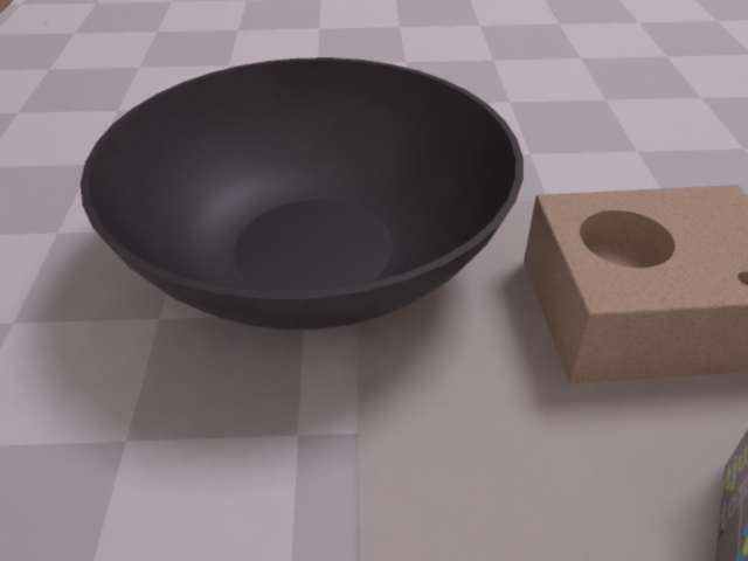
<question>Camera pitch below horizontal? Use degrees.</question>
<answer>42°.</answer>
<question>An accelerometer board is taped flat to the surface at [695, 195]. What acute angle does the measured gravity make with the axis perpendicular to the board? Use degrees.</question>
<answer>0°.</answer>
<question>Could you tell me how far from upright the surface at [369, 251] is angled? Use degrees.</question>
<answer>90°.</answer>
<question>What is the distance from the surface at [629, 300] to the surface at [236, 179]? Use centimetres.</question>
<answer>19.0 cm.</answer>
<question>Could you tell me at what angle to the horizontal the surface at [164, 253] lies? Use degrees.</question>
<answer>44°.</answer>
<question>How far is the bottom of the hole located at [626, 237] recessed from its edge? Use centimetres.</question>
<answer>1.7 cm.</answer>
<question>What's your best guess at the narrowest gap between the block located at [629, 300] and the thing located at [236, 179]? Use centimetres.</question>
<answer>1.3 cm.</answer>
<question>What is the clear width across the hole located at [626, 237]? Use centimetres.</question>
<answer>3.5 cm.</answer>
